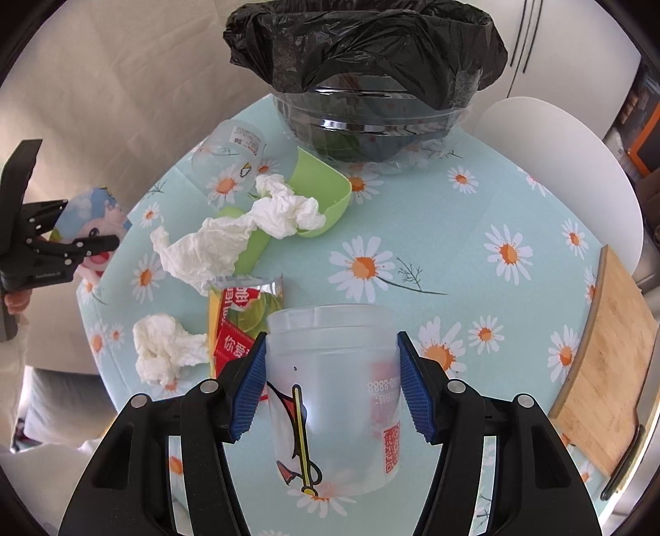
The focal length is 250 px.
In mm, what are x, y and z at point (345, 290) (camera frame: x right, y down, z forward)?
(14, 14, 223)

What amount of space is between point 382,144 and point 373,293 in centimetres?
14.1

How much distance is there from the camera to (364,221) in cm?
24.5

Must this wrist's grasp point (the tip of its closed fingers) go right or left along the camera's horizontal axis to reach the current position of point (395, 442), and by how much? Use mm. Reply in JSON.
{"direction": "right", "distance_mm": 27}

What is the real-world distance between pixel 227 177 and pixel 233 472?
1.098 ft

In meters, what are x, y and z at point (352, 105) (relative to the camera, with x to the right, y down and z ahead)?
(0.018, -0.133, 0.169)

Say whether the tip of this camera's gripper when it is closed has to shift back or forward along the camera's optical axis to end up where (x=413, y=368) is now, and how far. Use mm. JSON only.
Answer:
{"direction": "back", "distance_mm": 41}

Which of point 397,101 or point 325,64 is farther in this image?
point 397,101

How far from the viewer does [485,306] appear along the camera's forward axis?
0.20m

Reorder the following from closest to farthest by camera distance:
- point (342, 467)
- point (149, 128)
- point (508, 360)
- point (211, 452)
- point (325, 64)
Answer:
point (211, 452) → point (342, 467) → point (325, 64) → point (508, 360) → point (149, 128)

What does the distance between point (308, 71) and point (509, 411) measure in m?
0.22

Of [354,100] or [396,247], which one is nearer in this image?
[354,100]

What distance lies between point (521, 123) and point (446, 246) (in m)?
0.31

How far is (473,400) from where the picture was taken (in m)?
0.06

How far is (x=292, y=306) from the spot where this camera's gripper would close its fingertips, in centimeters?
10.0

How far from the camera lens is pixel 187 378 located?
0.21 meters

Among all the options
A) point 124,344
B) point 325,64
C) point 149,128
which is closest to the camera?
point 325,64

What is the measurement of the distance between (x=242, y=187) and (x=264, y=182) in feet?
0.22

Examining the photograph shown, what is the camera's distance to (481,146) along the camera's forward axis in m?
0.27

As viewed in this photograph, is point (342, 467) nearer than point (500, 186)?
Yes

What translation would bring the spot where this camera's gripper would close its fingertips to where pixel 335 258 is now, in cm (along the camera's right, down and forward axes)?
(0.5, -5.1, 10.5)

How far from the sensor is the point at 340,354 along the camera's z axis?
0.289 feet

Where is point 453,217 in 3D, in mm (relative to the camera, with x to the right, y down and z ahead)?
(128, -58, 236)

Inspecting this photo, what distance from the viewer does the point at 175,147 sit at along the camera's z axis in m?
0.47

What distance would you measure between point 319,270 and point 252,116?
29.5 cm

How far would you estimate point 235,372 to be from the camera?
84 millimetres

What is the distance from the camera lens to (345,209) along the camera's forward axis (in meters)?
0.25
